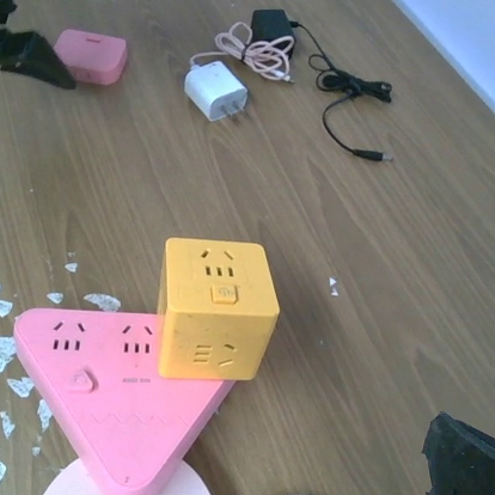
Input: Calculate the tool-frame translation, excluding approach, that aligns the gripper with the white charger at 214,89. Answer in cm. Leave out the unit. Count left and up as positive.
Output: -0.9, +4.8
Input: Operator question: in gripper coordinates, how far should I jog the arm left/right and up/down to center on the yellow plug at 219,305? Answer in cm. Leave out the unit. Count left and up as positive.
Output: -0.7, -4.2
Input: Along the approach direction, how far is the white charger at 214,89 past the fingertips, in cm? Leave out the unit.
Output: 38.4
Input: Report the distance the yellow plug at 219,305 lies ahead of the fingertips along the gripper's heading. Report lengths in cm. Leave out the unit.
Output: 14.0
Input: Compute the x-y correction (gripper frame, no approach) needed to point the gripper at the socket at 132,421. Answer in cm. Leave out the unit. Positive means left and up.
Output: +3.9, -10.3
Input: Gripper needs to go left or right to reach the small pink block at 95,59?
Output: left
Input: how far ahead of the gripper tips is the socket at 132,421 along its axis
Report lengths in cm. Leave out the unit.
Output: 12.3
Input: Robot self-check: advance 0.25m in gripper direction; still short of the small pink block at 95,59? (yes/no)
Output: yes
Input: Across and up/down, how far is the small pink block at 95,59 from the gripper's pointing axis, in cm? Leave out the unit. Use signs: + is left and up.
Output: +10.4, +7.2
